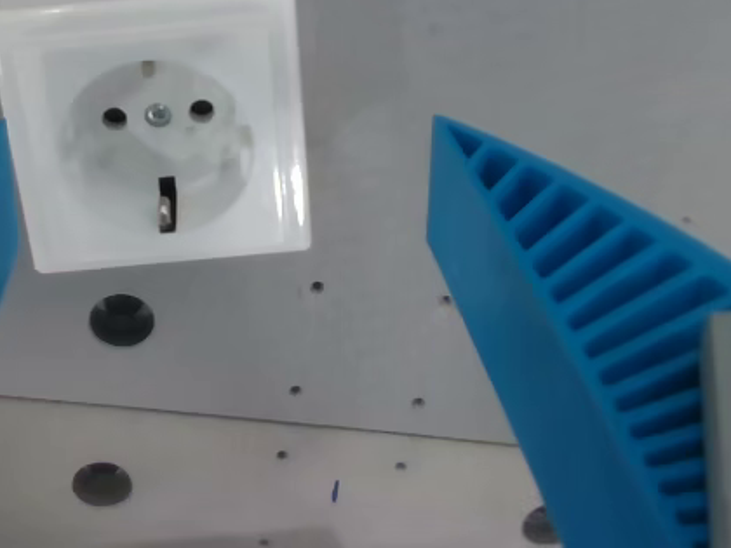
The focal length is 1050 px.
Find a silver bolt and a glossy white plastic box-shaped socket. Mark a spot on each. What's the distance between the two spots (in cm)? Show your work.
Silver bolt: at (155, 113), depth: about 23.0 cm
Glossy white plastic box-shaped socket: at (145, 47), depth: about 20.5 cm
Gap in the image plane: about 1.2 cm
Depth gap = 23.0 - 20.5 = 2.5 cm
Total distance = sqrt(gap in the image plane^2 + depth gap^2) = sqrt(1.2^2 + 2.5^2) = 2.8 cm
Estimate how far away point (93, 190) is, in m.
0.23
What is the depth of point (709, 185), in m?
0.28
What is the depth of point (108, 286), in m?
0.29
